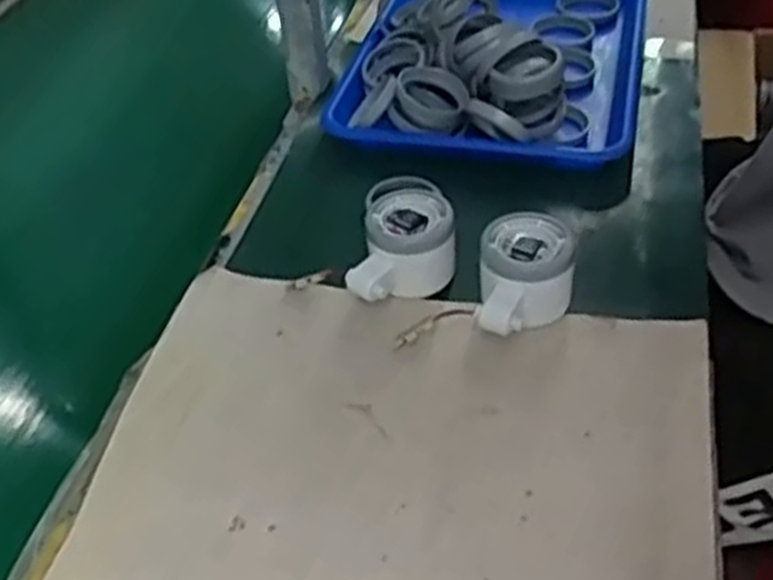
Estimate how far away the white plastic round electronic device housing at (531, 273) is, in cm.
60.2
